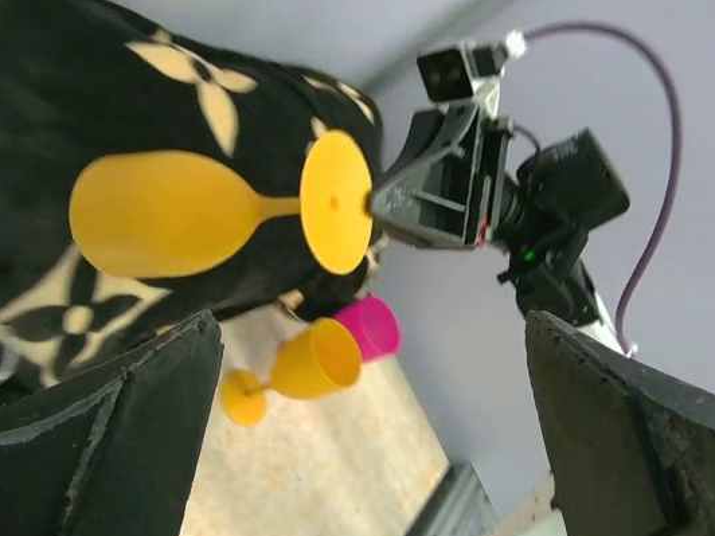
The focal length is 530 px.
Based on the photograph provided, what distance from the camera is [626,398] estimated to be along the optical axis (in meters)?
0.09

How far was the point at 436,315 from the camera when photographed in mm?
1006

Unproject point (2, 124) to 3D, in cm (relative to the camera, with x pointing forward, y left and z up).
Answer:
(40.7, 27.6, 11.2)

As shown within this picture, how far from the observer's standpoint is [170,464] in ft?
0.37

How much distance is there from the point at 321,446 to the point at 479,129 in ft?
1.79

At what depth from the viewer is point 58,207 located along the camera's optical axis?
0.42m

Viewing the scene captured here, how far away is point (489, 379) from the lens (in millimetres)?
983

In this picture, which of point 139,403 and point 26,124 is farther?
point 26,124

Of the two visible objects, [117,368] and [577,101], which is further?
[577,101]

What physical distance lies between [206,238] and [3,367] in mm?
266

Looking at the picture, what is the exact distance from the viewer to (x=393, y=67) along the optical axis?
94.1 centimetres

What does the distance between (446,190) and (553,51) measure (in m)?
0.60

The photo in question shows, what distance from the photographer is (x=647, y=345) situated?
83.8 centimetres

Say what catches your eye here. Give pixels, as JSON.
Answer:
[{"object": "glass", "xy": [161, 212]}]

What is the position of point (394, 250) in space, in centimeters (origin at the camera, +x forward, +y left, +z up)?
(102.1, -7.2, 3.4)

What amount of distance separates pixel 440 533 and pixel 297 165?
653mm

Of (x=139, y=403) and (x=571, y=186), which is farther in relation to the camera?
(x=571, y=186)

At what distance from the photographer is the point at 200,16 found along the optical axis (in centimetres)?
59.5
